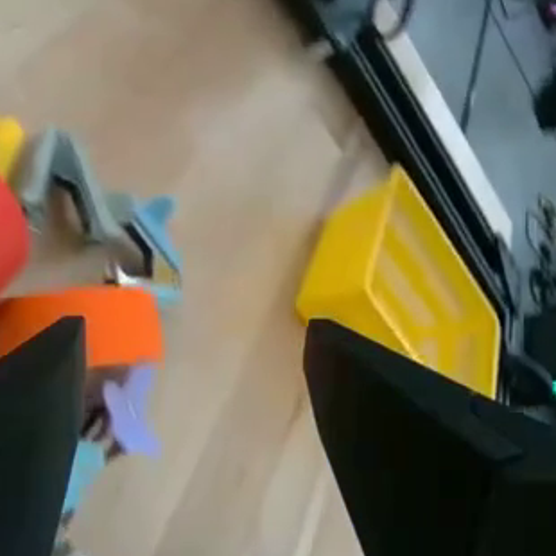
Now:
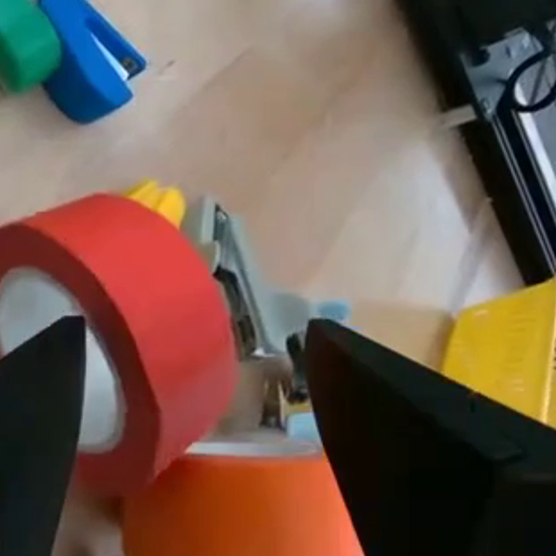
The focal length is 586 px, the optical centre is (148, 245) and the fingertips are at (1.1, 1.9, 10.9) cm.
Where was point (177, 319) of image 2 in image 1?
out of view
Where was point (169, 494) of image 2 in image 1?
[2, 322]
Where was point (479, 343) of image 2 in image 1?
[335, 238]
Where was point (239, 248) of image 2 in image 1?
[76, 162]
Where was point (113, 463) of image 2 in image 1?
out of view
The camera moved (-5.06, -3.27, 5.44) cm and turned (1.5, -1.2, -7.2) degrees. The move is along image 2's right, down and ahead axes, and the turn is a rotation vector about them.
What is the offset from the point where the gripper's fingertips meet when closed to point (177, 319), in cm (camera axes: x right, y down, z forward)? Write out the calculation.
Match in image 1: out of view, so can't triangulate
Estimated depth ≈ 11.0 cm
Right of the camera = (x − centre x) × depth / focal length = (177 − 148) × 11.0 / 586 = 0.5 cm
Down from the camera = (y − centre y) × depth / focal length = (319 − 245) × 11.0 / 586 = 1.4 cm
From the fingertips = (right, down, depth) − fingertips = (0.5, 1.4, 11.0) − (1.1, 1.9, 10.9) = (-0.6, -0.5, 0.1) cm
If I closed now, would that point be between the fingertips? yes
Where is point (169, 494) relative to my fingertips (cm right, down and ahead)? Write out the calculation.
Match in image 1: (2, 322)
Lens distortion: small
Corrected for the turn = (2, 322) rotated by (-1.5, 1.2, 7.2) degrees = (5, 319)
Disparity in y = 319 − 494 = -175 px
Pixels from centre = 319 − 245 = 74 px
Depth = (focal length × move down − pixels from centre × move ahead) / disparity = (586 × (-3.27) − 74 × 5.44) / (-175) = (-1916.22 − 402.56) / (-175) = -2318.78 / (-175) = 13.3 cm
Right of the camera = (x − centre x) × depth / focal length = (169 − 148) × 13.3 / 586 = 0.5 cm
Down from the camera = (y − centre y) × depth / focal length = (494 − 245) × 13.3 / 586 = 5.7 cm
From the fingertips = (right, down, depth) − fingertips = (0.5, 5.7, 13.3) − (1.1, 1.9, 10.9) = (-0.6, 3.8, 2.4) cm
If I closed now, would that point be between the fingertips? no
